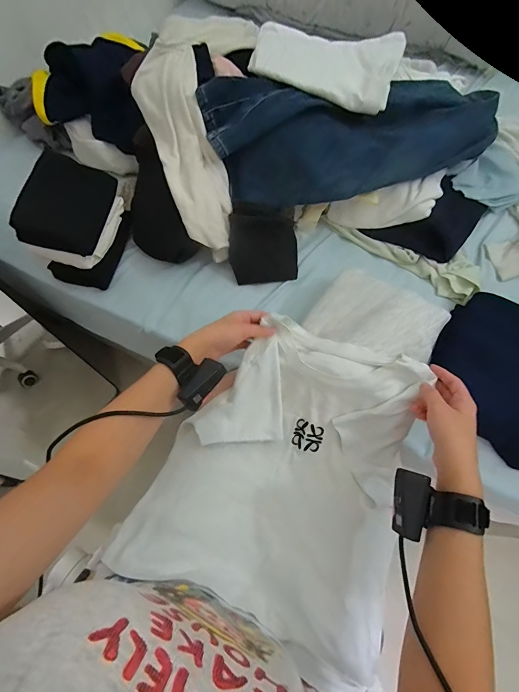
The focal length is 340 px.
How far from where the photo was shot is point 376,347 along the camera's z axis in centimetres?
49.8

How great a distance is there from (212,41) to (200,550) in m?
1.000

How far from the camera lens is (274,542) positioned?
1.586 feet

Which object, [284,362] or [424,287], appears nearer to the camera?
[284,362]

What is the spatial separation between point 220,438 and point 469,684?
360mm

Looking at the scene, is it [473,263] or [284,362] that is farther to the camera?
[473,263]

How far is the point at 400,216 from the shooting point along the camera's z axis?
67.2cm

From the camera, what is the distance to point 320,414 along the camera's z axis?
1.703 feet

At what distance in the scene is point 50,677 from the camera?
17.2cm

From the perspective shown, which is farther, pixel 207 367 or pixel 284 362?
pixel 284 362

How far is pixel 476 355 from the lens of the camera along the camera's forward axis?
61.6 cm

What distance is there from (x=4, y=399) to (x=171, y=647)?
1.361 m

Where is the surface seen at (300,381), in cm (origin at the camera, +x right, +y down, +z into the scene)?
(6.2, 5.4, 52.3)

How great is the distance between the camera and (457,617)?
321mm

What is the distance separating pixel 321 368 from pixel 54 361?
1.230m

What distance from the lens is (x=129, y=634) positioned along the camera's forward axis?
214mm

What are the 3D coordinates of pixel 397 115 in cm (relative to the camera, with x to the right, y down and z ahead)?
(25.9, -43.5, 64.5)

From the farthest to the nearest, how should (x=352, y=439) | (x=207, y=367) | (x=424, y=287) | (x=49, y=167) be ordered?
(x=424, y=287)
(x=49, y=167)
(x=352, y=439)
(x=207, y=367)

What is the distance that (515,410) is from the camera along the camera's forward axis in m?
0.574

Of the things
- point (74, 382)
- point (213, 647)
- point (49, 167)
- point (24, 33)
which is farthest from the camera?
point (74, 382)

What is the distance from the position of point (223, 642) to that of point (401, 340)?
416mm

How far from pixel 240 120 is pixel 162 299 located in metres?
0.348

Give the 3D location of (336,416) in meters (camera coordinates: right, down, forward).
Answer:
(0.115, 0.105, 0.512)
